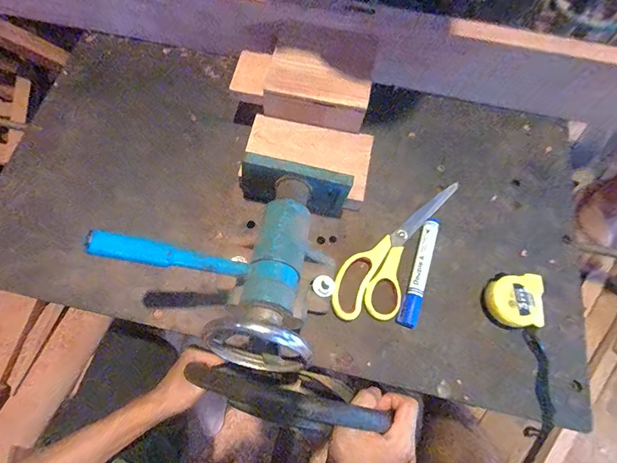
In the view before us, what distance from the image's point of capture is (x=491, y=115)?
1.776 ft

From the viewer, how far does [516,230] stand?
1.573 feet

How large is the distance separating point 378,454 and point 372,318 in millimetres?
141

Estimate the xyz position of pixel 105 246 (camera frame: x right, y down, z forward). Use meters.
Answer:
(-0.153, 0.011, 0.255)

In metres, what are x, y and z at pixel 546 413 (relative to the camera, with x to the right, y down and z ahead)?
(0.248, 0.192, 0.400)

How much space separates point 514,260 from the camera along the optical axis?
1.506ft

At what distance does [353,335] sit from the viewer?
0.413 m

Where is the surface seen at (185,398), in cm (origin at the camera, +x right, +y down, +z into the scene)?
(-16.2, 21.8, 45.3)

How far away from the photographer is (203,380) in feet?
1.417

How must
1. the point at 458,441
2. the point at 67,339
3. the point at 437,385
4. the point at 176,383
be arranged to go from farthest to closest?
the point at 67,339 > the point at 458,441 > the point at 176,383 > the point at 437,385

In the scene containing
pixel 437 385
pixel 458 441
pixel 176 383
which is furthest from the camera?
pixel 458 441

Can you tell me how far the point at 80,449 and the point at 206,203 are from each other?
0.324m

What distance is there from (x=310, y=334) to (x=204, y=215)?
0.196m

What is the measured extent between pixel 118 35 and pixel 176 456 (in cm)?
88.4

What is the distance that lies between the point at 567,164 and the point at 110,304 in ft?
2.016

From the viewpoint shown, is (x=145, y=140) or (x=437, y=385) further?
(x=145, y=140)

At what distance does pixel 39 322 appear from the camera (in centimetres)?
81.0

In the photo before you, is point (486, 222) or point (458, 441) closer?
point (486, 222)

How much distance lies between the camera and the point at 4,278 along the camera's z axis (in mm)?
387

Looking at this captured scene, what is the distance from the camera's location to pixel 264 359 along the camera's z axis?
32.6 cm

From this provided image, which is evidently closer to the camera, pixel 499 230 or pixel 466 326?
pixel 466 326

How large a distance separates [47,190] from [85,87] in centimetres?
16.7

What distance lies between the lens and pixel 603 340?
3.404 ft
